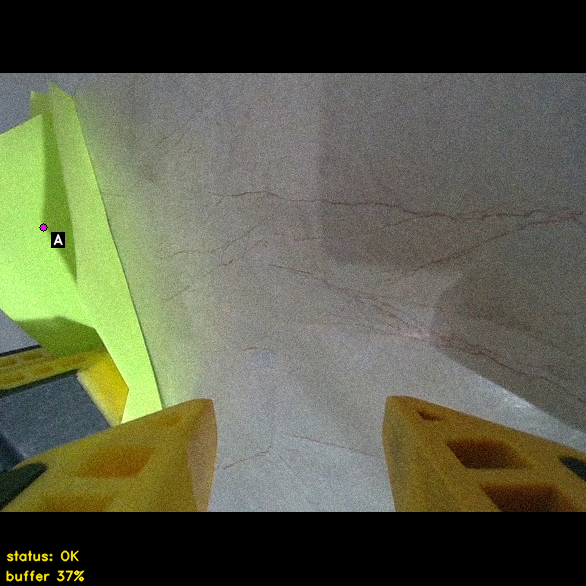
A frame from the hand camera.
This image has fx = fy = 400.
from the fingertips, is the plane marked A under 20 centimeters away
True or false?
true
